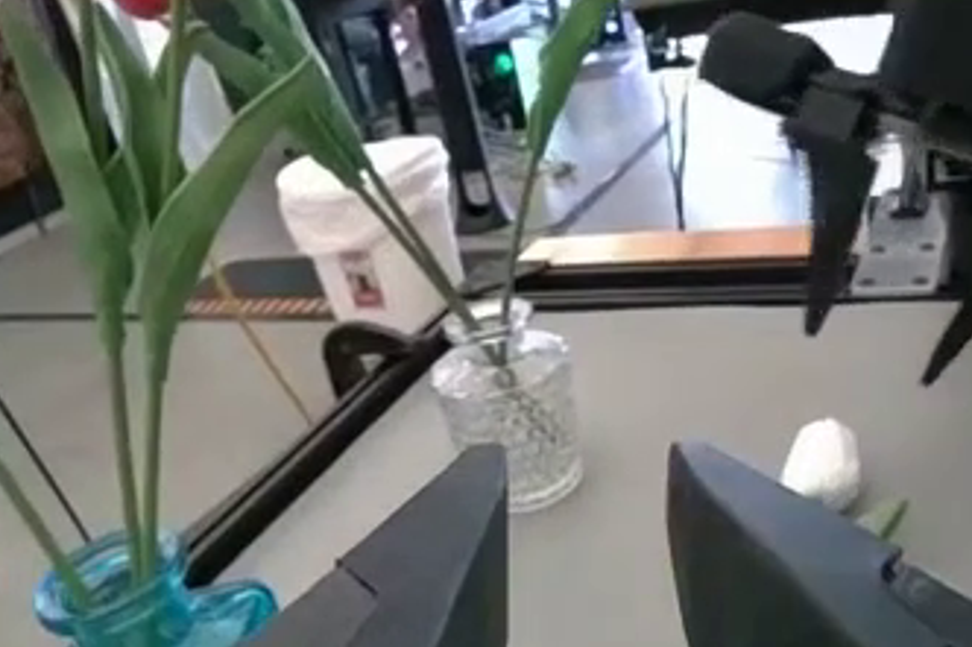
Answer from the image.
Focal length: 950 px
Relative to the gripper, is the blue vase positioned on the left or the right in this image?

Left

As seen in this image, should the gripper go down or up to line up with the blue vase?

Down

